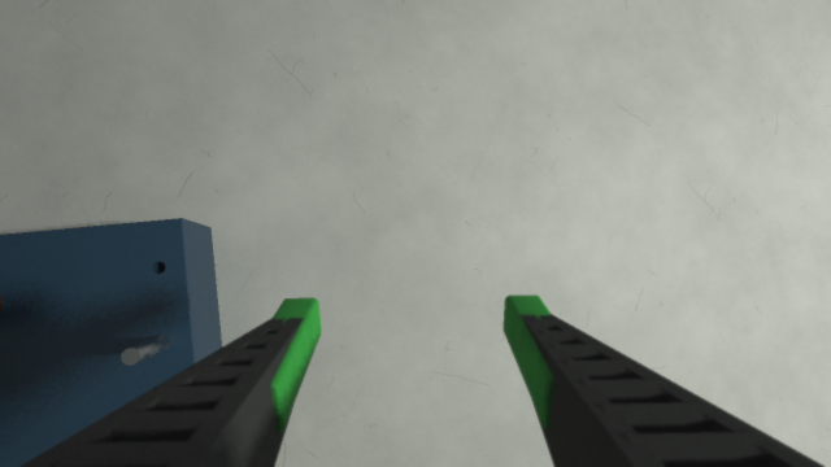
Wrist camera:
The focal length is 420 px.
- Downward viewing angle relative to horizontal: 78°
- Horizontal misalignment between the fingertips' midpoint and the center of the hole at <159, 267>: 97mm
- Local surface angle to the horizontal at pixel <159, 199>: 0°
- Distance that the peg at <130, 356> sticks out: 30mm
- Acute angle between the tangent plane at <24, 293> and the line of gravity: 90°
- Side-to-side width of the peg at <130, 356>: 6mm
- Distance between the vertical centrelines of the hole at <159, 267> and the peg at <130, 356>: 34mm
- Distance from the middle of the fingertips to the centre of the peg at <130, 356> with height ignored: 96mm
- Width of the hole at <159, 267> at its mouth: 6mm
